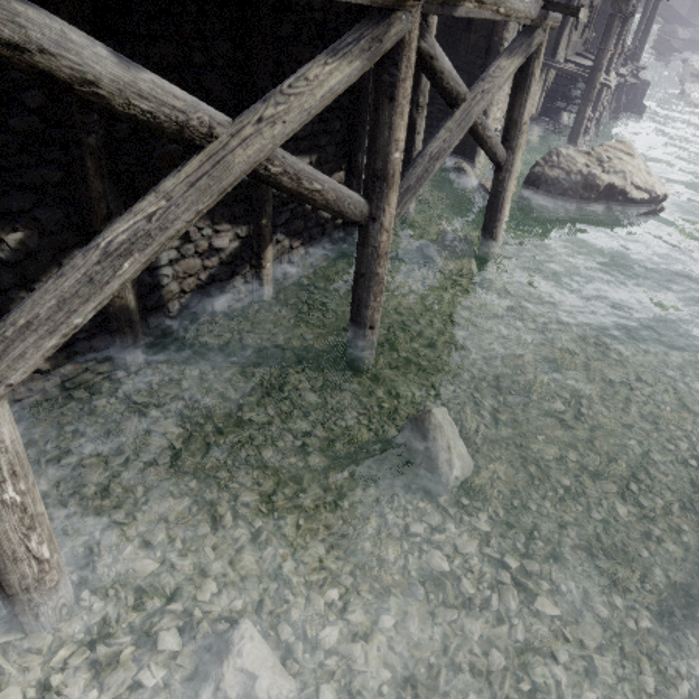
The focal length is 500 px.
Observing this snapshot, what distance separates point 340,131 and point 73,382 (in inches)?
222

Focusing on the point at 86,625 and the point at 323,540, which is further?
the point at 323,540

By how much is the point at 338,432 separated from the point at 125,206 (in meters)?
3.61

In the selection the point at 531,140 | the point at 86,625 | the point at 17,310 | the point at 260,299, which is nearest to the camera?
the point at 17,310

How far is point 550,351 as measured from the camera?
853cm

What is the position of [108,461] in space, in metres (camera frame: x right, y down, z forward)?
(-2.58, 1.22, 5.47)

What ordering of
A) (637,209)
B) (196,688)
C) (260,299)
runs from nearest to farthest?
(196,688) < (260,299) < (637,209)

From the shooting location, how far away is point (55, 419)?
5843 millimetres

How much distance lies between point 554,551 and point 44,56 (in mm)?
6026

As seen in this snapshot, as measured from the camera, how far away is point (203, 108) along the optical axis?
12.4ft

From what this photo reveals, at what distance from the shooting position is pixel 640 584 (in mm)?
5129

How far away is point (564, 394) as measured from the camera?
7.63 m

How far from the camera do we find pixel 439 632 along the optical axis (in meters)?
4.51

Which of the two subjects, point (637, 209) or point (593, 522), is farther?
point (637, 209)

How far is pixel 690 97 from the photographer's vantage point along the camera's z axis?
3687cm

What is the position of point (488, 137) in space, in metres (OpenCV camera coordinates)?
(2.34, -3.53, 8.41)

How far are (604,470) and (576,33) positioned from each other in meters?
22.0

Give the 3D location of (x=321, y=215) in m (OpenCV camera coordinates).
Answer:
(-0.48, -2.36, 9.03)

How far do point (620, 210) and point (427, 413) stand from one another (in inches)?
424

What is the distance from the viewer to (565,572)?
16.9ft

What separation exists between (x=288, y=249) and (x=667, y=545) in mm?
6925

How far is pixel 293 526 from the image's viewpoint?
5201 mm

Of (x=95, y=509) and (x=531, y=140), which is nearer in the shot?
(x=95, y=509)
